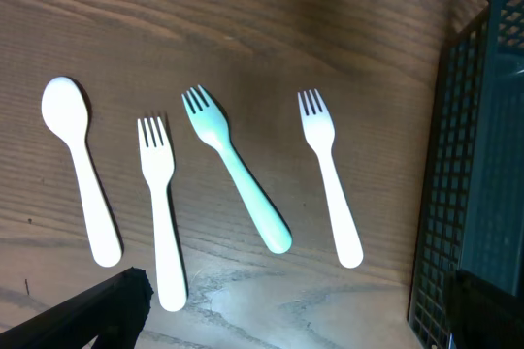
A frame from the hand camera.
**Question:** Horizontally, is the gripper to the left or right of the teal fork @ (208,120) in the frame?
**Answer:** right

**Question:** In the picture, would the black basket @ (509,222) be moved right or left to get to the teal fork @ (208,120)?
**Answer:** left

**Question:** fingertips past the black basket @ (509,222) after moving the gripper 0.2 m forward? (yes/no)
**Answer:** yes

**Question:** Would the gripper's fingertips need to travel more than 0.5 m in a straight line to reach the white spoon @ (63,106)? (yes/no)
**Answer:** no

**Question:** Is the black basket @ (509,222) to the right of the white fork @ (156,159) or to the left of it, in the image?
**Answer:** right

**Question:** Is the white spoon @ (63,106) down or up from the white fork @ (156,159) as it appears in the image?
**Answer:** up

